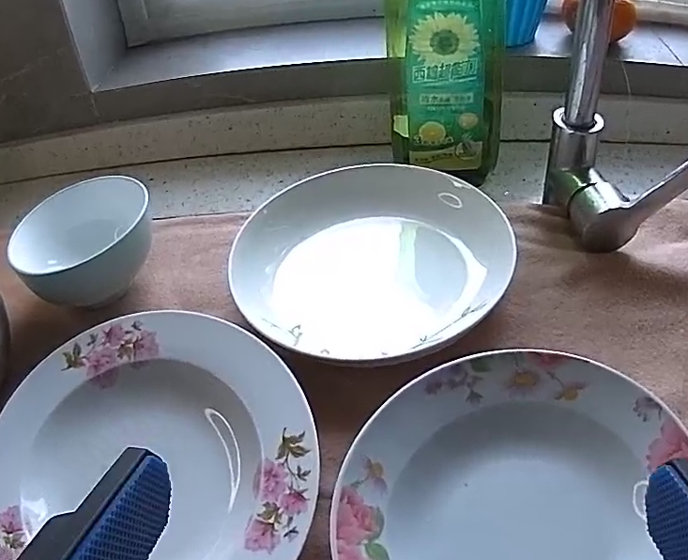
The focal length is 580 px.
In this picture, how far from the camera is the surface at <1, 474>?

The surface at <1, 474> lies at roughly 28.1 cm from the camera.

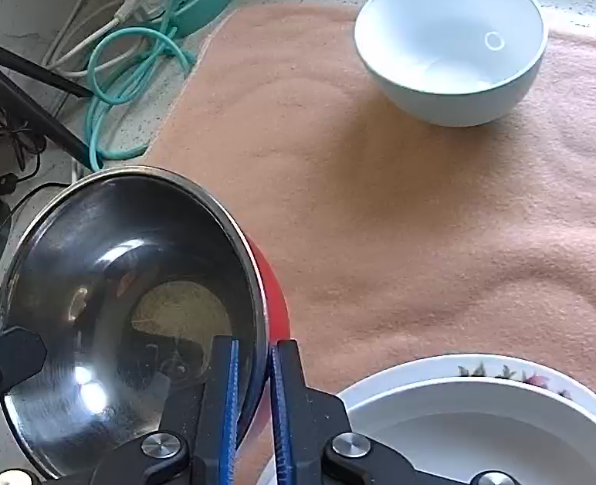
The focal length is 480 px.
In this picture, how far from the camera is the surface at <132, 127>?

The surface at <132, 127> lies at roughly 43.4 cm from the camera.

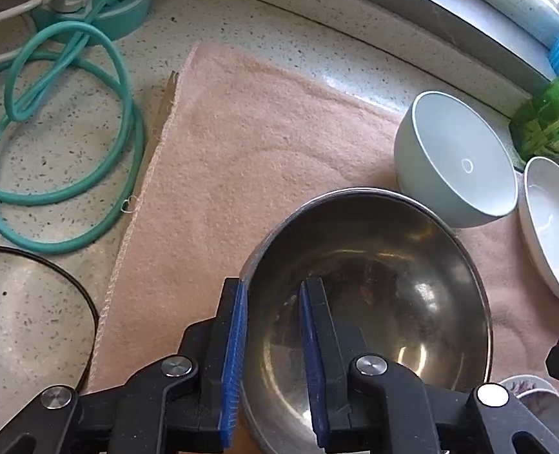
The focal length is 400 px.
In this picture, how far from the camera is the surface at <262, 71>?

The surface at <262, 71> lies at roughly 29.3 cm from the camera.

